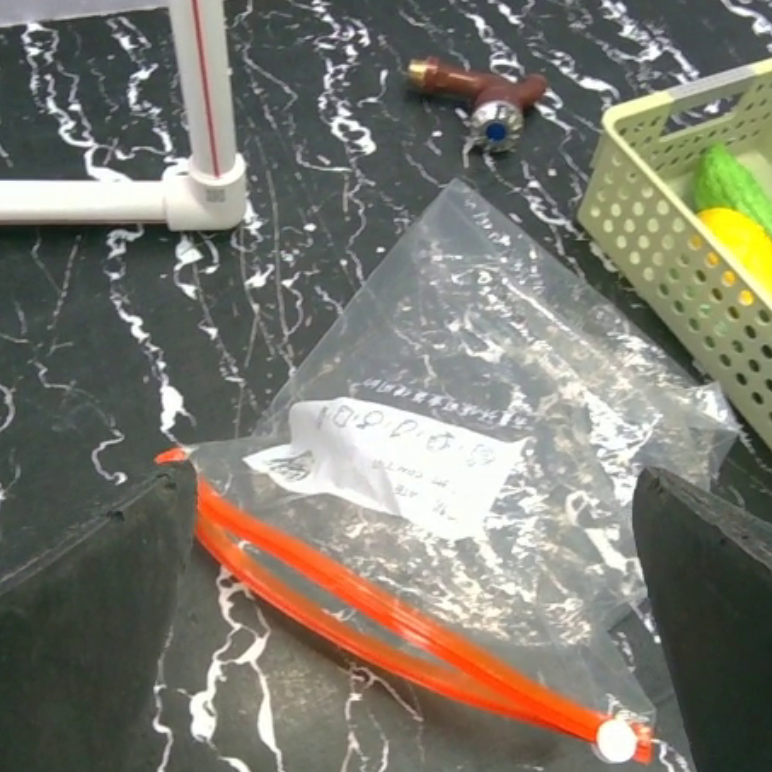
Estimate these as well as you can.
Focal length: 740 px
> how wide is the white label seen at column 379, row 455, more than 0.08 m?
nope
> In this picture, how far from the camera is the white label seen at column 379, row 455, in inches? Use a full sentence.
Measured from the camera, the white label seen at column 379, row 455 is 12.2 in away.
